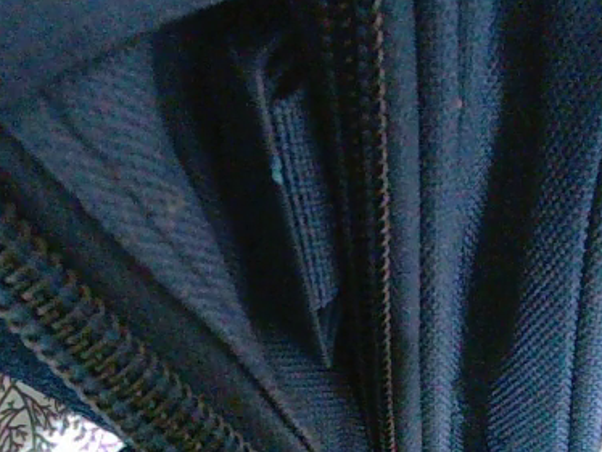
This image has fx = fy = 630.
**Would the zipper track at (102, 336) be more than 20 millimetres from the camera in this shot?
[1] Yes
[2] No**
1

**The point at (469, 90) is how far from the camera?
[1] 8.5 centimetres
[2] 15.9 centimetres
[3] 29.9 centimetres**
1

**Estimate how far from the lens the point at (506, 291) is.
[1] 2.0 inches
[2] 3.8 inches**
2

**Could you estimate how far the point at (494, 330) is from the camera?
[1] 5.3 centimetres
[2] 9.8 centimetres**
2

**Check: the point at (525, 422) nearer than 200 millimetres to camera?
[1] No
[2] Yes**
2

